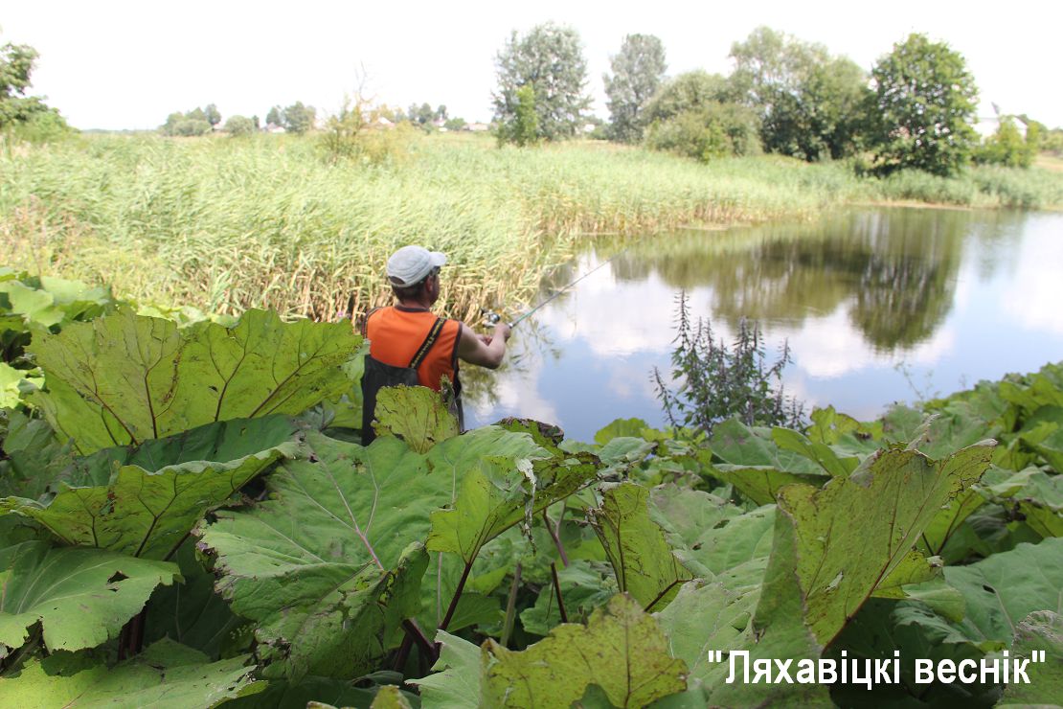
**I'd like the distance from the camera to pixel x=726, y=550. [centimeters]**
223.6 cm

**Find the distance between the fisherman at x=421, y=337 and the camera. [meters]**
4.504 m

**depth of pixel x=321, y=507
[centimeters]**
216.2 cm

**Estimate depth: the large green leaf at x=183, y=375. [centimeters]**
220.7 cm

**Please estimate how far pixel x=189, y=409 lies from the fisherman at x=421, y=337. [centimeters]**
229.7 cm

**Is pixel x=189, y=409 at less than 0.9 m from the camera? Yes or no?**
no

